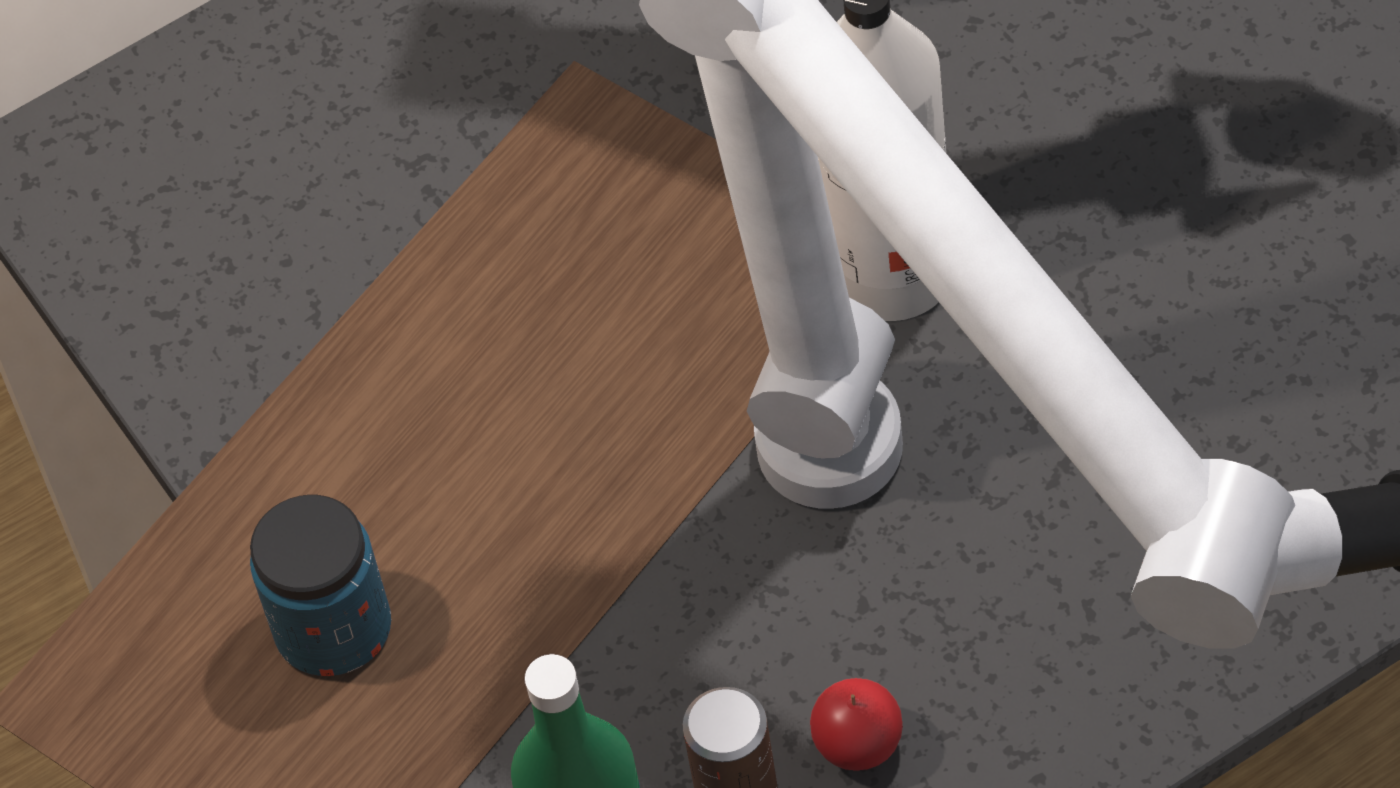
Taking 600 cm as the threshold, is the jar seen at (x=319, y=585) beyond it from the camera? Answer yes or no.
No
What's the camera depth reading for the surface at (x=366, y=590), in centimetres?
292 cm
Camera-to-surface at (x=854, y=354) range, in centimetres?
293 cm
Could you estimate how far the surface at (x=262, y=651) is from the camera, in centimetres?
299 cm
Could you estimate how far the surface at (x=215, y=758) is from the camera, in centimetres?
295 cm
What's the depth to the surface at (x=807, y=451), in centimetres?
297 cm
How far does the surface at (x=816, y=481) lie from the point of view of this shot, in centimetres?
299 cm
